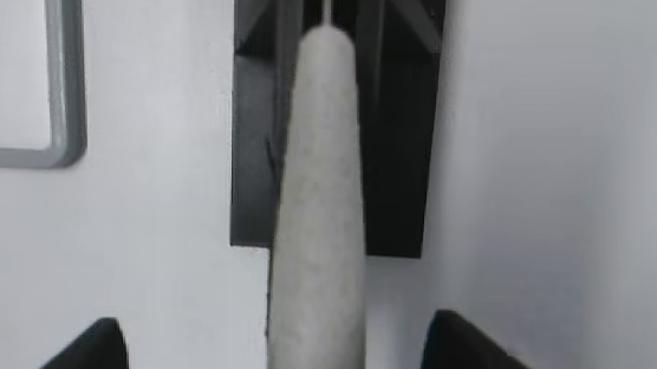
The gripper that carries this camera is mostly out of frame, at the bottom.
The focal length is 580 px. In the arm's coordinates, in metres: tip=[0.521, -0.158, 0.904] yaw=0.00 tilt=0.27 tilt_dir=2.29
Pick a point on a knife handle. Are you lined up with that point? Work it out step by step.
Knife handle: pixel (316, 263)
Going straight down, the gripper lands at: (325, 235)
Gap right in the picture ≈ 0.010 m
Gap up in the picture ≈ 0.027 m (measured parallel to the ground, though from here the point appears below the landing spot)
Picture right, in the arm's axes = (cos(yaw), sin(yaw)) = (cos(0.00), sin(0.00)) = (1.000, 0.000)
Picture up, in the arm's axes = (-sin(yaw), cos(yaw)) = (0.000, 1.000)
Move = gap right × picture right + gap up × picture up = 0.010 × (1.000, 0.000) + 0.027 × (0.000, 1.000) = (0.010, 0.027) m
New position = tip + move = (0.521, -0.158) + (0.010, 0.027) = (0.531, -0.131) m
Length of the move = √(0.010² + 0.027²) = 0.029 m
Lined up (within 0.02 m)? 0.029 ≥ 0.02, so no
